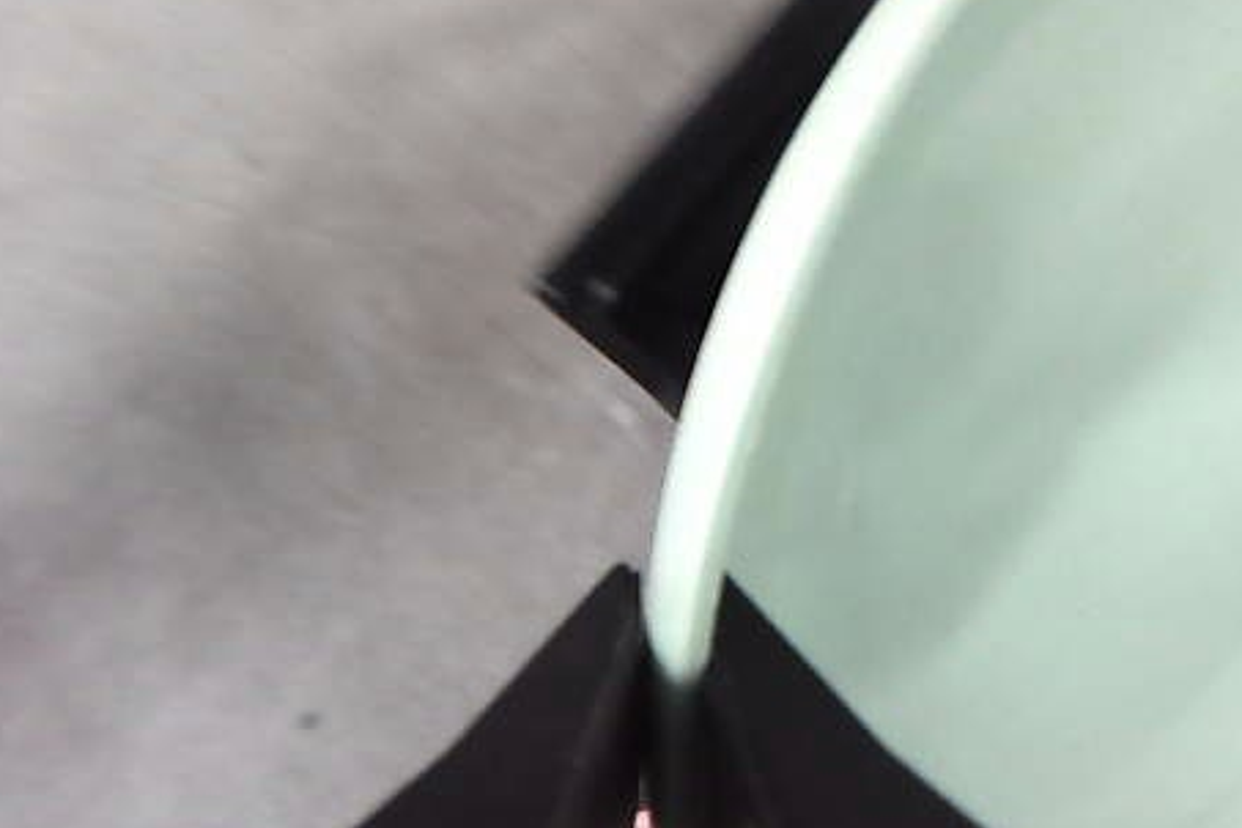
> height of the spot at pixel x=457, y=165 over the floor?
It's 0.000 m up.
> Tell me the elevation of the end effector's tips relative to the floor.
The drop is 0.205 m.
